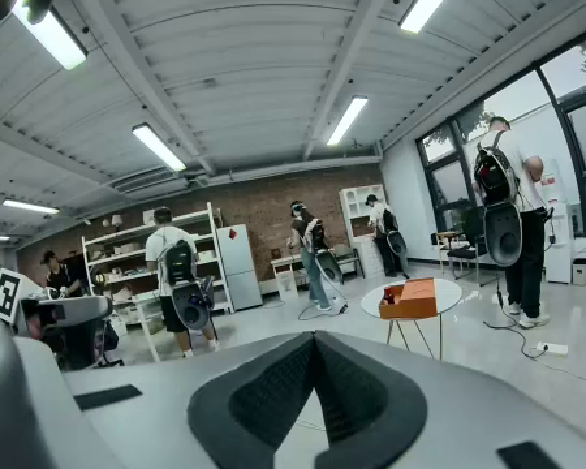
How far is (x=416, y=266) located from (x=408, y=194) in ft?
5.214

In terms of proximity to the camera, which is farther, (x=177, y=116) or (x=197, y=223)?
(x=197, y=223)

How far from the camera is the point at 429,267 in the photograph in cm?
326.9

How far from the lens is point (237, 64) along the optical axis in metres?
1.719

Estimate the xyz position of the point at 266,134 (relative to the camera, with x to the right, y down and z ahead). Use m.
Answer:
(-0.510, -1.807, 3.366)

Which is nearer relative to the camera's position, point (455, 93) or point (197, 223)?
point (455, 93)

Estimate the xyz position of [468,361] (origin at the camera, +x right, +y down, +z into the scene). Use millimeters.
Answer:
(1213, 914, 922)

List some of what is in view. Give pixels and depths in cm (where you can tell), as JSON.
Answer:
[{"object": "box", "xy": [410, 296], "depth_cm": 70.3}, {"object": "person", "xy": [530, 255]}]

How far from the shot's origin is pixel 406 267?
3767 mm

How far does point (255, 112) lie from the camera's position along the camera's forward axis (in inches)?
104.79

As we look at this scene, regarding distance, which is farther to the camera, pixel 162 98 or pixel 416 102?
pixel 416 102

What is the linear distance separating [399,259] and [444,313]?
212.6cm

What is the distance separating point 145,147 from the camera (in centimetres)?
261.7

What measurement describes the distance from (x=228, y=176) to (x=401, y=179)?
12.485ft

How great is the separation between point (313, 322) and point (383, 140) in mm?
4294

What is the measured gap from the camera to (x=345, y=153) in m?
4.263

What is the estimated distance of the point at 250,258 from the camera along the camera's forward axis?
364.1cm

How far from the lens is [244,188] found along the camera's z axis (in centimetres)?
438.0
